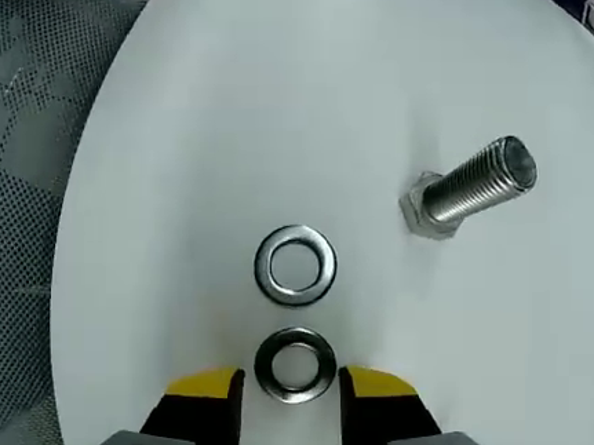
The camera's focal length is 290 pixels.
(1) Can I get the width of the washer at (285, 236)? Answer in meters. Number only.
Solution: 0.035
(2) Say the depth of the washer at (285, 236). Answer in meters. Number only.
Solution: 0.129
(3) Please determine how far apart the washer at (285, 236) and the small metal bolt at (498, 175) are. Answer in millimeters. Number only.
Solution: 90
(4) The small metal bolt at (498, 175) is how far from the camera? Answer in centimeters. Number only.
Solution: 6.8
